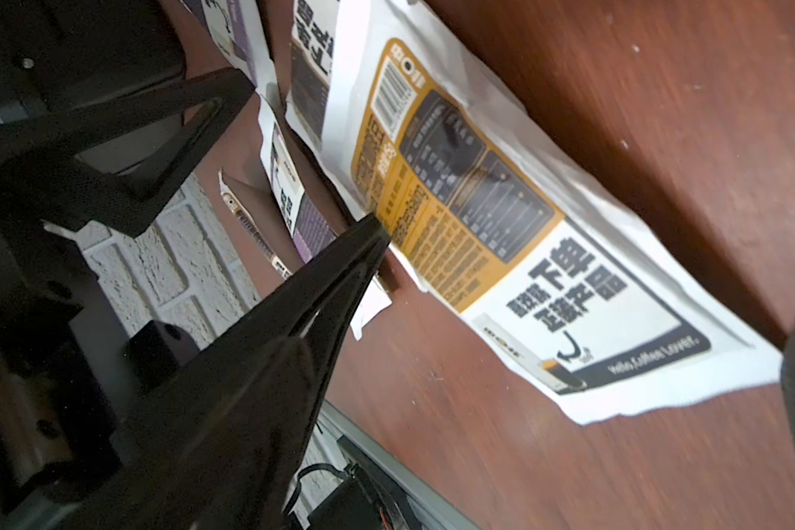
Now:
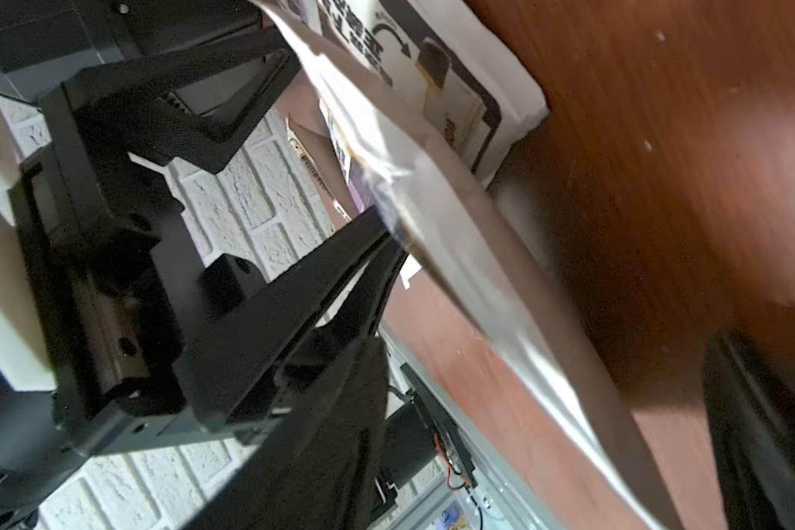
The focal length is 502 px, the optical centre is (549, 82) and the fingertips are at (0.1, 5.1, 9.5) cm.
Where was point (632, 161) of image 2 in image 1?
[610, 158]
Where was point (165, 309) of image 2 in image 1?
[90, 383]
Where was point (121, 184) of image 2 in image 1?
[35, 250]
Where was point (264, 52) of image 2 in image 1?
[198, 101]
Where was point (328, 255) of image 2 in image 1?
[290, 294]
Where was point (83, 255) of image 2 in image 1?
out of view
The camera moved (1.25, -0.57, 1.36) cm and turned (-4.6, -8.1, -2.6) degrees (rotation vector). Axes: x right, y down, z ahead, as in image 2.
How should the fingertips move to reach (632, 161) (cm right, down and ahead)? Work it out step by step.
Match in image 1: (610, 158)
Lens distortion: small
With the camera's turn undone = (610, 158) rotated by (4.6, 8.1, 2.6) degrees = (680, 123)
Shift in x = 680 - 632 = 48 px
Pixels from centre = 680 - 549 = 131 px
Depth = (focal length × move right - pixels from centre × move ahead) / shift = (502 × 1.25 - 131 × 1.36) / 48 = (627.5 - 178.16) / 48 = 449.34 / 48 = 9.4 cm
Right of the camera = (x - centre x) × depth / focal length = (632 - 549) × 9.4 / 502 = 1.6 cm
Down from the camera = (y - centre y) × depth / focal length = (161 - 82) × 9.4 / 502 = 1.5 cm
From the fingertips = (right, down, depth) - fingertips = (1.6, 1.5, 9.4) - (0.1, 5.1, 9.5) = (1.5, -3.6, -0.1) cm
Is that point where the fingertips would close? no
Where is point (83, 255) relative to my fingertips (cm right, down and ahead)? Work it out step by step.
Match in image 1: out of view, so can't triangulate
Depth by eye ≈ 16.0 cm
Right of the camera ≈ -14.9 cm
Down from the camera ≈ 5.2 cm
From the fingertips = (right, down, depth) - fingertips = (-14.9, 5.2, 16.0) - (0.1, 5.1, 9.5) = (-15.0, 0.1, 6.5) cm
Is that point where the fingertips would close? no
